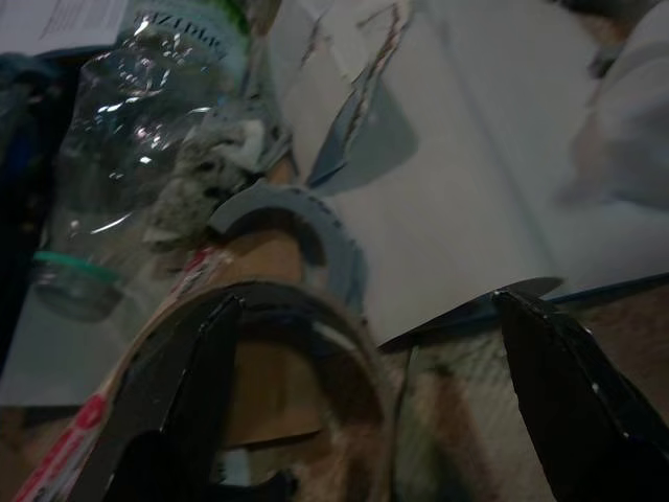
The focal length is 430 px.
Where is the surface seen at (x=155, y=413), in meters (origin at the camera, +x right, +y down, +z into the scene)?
(-0.029, 0.025, 0.066)

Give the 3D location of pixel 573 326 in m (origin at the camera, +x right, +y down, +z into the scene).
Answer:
(0.045, 0.015, 0.082)

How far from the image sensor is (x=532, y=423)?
0.291 ft

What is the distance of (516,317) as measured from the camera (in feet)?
0.313

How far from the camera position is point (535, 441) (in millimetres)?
87

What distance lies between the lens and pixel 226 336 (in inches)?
3.63

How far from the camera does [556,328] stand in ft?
0.267

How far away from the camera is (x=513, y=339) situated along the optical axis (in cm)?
9.8

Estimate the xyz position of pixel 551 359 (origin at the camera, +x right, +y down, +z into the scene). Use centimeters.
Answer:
(4.0, 2.1, 8.1)

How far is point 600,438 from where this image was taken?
6.7cm

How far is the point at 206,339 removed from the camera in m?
0.082

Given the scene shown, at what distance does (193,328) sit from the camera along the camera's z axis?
3.28 inches
